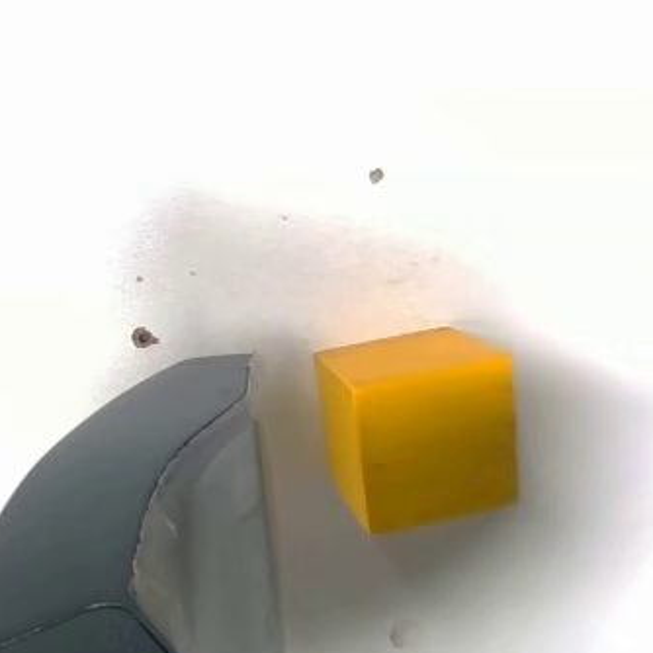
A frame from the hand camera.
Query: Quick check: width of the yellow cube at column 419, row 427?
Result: 2.0 inches
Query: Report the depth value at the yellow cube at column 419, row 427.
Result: 7.4 inches
